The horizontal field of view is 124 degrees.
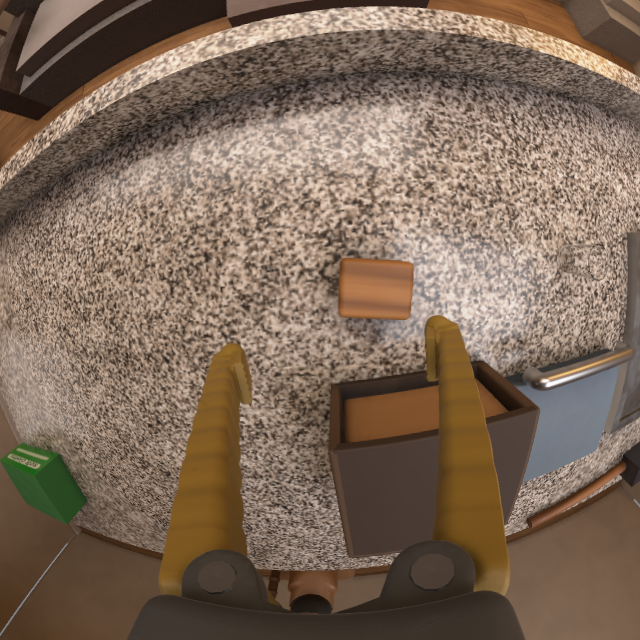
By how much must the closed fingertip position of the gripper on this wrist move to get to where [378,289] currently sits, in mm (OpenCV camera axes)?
(64, -66, 148)

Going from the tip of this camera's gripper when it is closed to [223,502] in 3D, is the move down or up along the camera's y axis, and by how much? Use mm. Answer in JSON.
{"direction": "down", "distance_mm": 30}

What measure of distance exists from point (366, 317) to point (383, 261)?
0.078 metres

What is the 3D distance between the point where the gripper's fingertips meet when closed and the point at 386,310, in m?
0.176

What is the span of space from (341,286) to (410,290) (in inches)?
3.64

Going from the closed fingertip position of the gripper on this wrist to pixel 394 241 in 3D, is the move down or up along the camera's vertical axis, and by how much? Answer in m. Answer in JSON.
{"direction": "up", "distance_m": 0.144}

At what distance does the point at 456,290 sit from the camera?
0.433 metres

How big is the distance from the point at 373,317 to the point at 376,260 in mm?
76

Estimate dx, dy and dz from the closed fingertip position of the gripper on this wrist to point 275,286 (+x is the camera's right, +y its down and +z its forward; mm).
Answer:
(-81, -78, 215)

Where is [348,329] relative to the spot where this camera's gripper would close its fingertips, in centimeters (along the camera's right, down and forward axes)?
(3.2, -1.2, 22.5)

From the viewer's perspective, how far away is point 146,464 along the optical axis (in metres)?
0.558

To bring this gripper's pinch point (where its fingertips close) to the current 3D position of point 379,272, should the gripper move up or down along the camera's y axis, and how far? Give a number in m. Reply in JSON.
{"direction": "up", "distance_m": 0.088}

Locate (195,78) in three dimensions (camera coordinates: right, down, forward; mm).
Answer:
(-176, -342, 294)

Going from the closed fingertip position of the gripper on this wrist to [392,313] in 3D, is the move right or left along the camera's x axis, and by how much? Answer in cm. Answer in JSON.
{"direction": "right", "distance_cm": 8.4}

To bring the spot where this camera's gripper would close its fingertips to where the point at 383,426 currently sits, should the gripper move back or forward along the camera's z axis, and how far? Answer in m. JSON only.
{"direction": "forward", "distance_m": 0.134}

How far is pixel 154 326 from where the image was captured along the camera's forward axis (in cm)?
47.4

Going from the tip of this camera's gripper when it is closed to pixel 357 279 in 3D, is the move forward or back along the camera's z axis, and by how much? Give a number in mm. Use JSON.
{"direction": "forward", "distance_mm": 147}

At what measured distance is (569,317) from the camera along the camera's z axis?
429mm

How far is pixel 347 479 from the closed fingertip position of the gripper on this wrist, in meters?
0.182

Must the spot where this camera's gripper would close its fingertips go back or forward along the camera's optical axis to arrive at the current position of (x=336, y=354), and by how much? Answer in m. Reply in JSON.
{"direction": "forward", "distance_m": 0.235}
